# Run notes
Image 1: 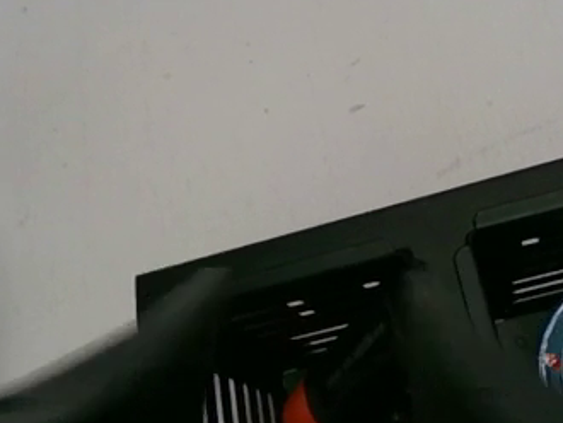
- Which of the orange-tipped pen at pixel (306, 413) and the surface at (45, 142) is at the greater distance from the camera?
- The surface at (45, 142)
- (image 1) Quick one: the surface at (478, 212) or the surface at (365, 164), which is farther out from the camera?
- The surface at (365, 164)
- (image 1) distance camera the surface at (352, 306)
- 21.4 cm
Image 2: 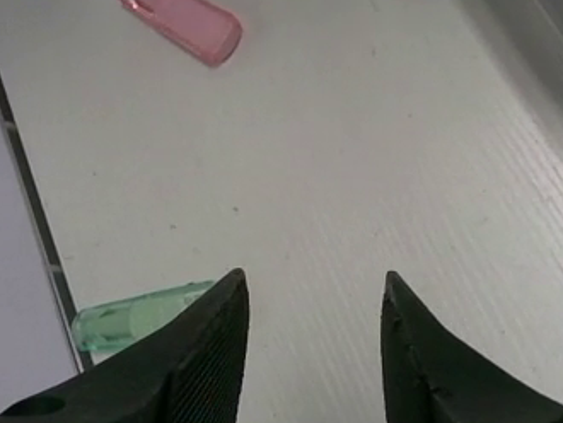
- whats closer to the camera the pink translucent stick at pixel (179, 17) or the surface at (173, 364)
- The surface at (173, 364)
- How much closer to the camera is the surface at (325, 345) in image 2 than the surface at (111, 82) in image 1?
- 13.7 cm
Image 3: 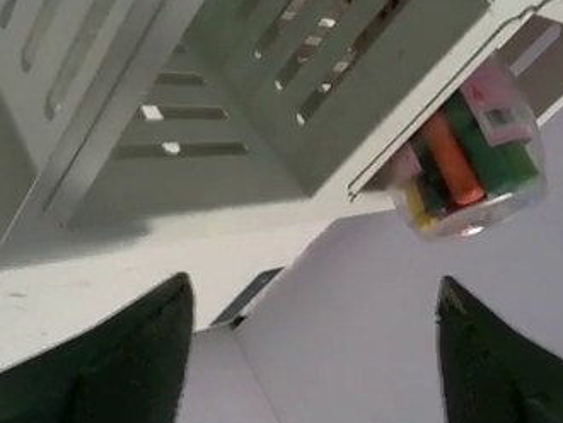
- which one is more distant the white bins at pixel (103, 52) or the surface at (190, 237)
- The surface at (190, 237)
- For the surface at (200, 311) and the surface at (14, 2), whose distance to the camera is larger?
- The surface at (200, 311)
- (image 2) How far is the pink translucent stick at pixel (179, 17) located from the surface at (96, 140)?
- 8.0 cm
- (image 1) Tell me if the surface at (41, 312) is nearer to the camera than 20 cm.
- No
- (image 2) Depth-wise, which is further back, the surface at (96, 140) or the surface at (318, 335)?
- The surface at (96, 140)
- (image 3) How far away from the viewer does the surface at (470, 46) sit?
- 16.0 cm
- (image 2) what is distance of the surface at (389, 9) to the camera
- 32.1 cm
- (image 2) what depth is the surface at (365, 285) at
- 29.5 cm
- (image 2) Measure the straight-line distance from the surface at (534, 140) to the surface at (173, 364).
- 22.9 cm
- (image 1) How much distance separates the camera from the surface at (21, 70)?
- 46.6 cm
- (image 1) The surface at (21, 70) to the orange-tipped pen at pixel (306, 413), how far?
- 33.0 cm
